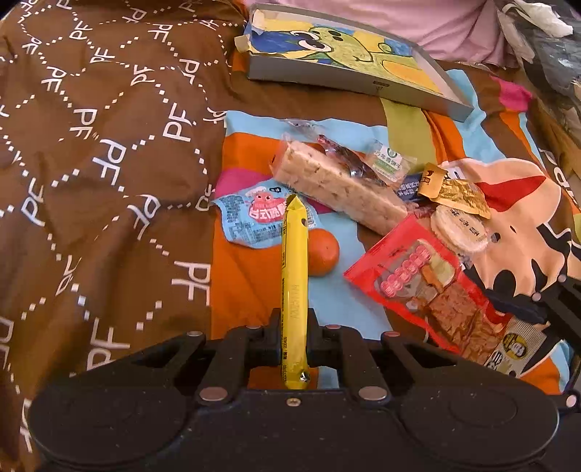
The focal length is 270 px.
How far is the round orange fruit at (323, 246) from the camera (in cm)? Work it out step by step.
True span ≈ 3.5 cm
Edges: (323, 229), (323, 275)
Span in the image = 275 - 229 = 46 px
Distance from the camera = focal length * true span / span in the image = 270 * 3.5 / 46 = 20.5 cm
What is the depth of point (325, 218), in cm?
25.0
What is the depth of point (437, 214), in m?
0.27
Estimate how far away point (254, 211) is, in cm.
22.0
